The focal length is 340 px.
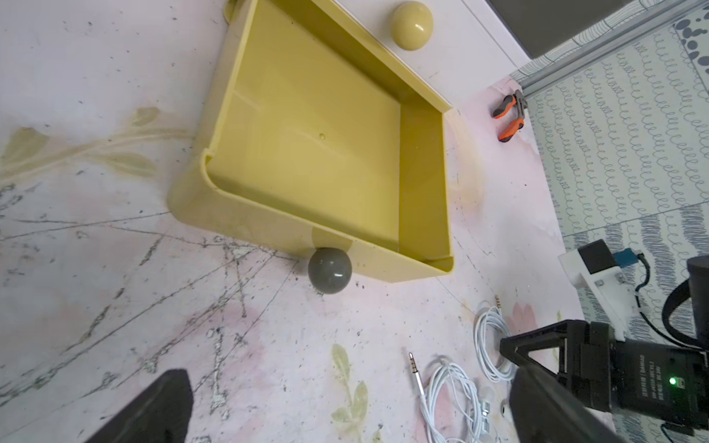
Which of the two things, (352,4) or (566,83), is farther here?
(566,83)

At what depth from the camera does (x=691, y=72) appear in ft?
1.96

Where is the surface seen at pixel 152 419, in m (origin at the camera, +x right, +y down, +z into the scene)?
(-0.046, 0.042, 0.081)

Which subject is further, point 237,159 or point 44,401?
point 237,159

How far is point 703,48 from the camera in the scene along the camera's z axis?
23.18 inches

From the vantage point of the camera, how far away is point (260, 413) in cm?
20.4

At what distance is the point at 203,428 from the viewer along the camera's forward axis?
0.18 metres

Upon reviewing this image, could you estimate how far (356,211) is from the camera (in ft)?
0.97

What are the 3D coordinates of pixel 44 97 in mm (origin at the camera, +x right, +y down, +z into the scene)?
(-158, -59, 168)

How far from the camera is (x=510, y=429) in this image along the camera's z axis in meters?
0.37

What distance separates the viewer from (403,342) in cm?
29.9

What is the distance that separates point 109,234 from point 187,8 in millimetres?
161

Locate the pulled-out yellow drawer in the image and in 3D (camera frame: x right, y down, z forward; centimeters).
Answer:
(235, 219), at (-6.5, -0.2, 18.7)

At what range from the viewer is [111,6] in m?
0.20

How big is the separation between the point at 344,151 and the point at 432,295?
15.9 cm

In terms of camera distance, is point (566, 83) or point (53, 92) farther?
point (566, 83)

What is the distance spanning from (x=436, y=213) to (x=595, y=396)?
0.19 m

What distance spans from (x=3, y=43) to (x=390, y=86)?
0.29 meters
